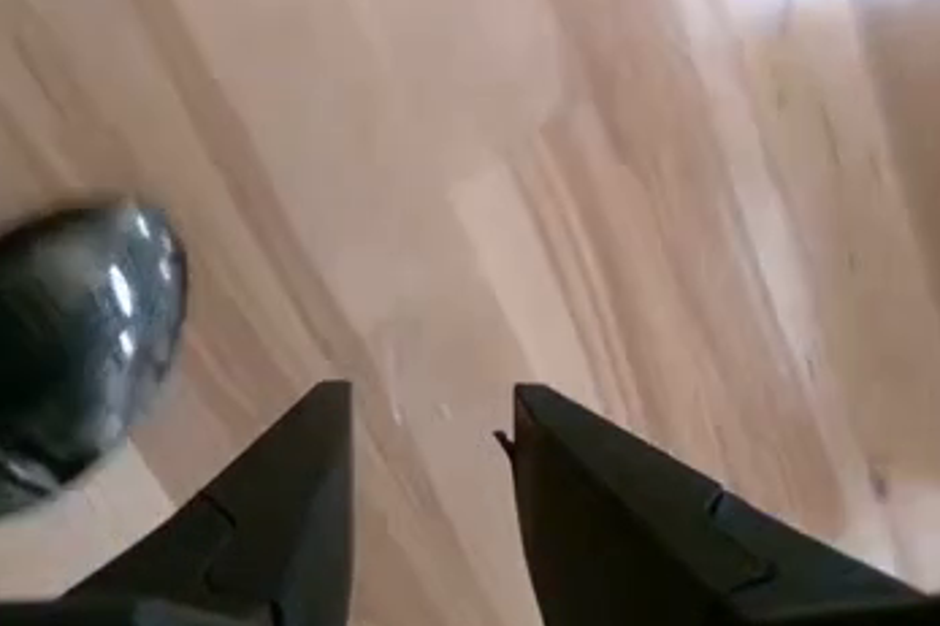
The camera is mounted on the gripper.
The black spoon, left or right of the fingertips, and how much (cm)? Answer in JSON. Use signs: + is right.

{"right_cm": -7.2}

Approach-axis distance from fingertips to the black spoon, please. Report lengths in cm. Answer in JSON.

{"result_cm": 4.9}

